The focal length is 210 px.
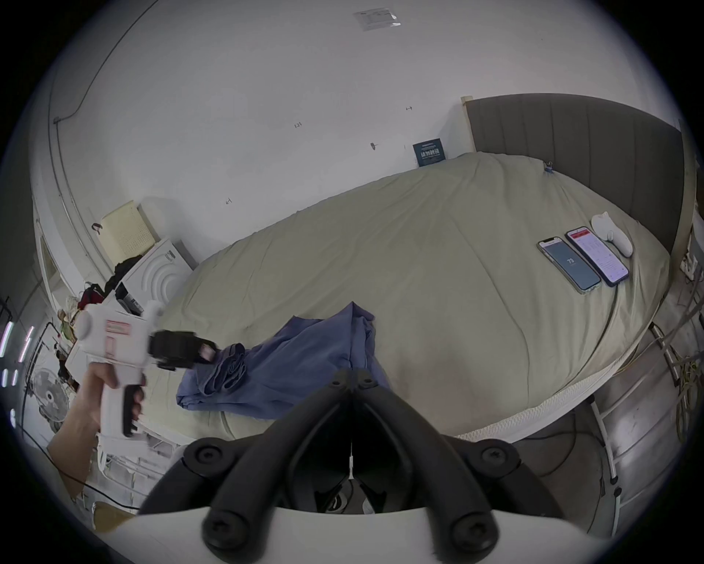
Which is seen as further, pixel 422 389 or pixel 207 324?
pixel 207 324

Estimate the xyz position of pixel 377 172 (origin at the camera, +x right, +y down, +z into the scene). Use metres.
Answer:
(0.149, -0.640, 1.102)

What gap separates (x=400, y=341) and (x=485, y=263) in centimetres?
21.2

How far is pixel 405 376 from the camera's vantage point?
0.245m

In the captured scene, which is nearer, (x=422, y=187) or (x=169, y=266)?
(x=422, y=187)

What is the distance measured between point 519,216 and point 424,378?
16.84 inches

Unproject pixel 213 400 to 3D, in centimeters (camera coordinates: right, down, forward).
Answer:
(-24.2, 20.5, 27.4)

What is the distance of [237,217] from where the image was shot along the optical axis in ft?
4.085

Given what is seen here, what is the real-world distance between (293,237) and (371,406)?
781 mm

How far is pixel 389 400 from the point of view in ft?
0.245

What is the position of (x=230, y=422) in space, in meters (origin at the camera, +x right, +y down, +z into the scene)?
(-0.210, 0.239, 0.265)

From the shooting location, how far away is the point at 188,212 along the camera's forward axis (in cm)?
118.8

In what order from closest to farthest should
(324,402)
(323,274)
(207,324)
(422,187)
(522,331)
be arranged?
1. (324,402)
2. (522,331)
3. (323,274)
4. (207,324)
5. (422,187)

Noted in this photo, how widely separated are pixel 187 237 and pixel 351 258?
1580 millimetres

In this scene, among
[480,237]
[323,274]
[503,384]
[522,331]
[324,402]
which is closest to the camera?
[324,402]

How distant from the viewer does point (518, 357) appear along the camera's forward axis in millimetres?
194

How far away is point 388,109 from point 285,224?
852mm

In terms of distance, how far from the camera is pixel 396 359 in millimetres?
268

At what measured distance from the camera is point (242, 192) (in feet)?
3.741

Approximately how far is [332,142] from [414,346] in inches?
45.16

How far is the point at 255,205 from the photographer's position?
120.2 cm

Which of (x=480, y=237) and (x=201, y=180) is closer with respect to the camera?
(x=480, y=237)

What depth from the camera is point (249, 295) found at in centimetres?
56.2
